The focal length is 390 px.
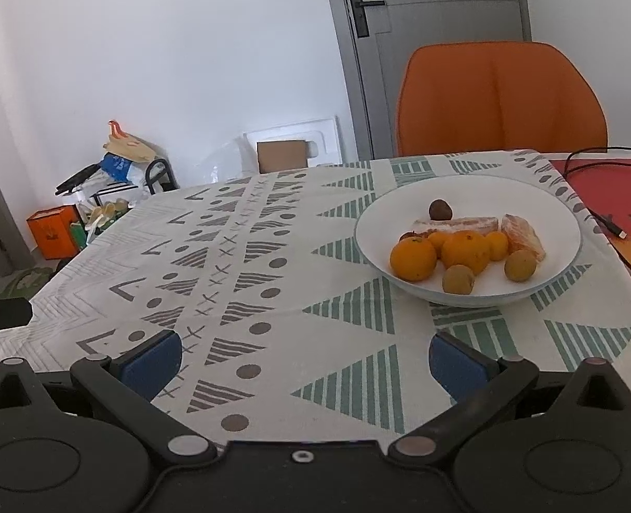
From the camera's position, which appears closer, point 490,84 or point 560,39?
point 490,84

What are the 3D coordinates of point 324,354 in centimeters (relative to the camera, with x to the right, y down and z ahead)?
(0.7, 7.2, 28.0)

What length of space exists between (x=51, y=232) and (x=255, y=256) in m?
2.460

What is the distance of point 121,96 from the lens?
1.780 metres

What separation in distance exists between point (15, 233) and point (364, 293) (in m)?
2.888

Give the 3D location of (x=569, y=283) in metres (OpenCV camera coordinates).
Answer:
(0.216, 0.025, 0.279)

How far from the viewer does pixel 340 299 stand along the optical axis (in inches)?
12.90

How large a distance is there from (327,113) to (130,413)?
5.885 ft

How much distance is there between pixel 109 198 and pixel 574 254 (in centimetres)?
210.1

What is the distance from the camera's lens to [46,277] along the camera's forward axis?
2.099 meters

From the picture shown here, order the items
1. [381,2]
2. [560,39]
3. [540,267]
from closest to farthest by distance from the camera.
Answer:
[540,267] → [560,39] → [381,2]

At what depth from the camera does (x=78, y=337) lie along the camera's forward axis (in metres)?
0.344

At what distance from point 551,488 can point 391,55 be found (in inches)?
69.31

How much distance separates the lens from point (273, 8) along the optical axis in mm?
1471

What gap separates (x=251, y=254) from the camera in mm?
416

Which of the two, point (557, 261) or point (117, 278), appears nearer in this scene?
point (557, 261)

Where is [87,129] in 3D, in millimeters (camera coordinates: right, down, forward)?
(-1335, -736, 1905)

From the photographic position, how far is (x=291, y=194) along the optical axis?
530 mm

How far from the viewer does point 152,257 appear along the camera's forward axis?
1.482 feet

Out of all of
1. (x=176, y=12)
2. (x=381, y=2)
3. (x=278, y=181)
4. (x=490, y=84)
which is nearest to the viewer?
(x=278, y=181)

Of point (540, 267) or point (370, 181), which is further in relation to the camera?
point (370, 181)

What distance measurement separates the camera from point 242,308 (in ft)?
1.136

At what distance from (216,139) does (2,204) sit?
1.724m
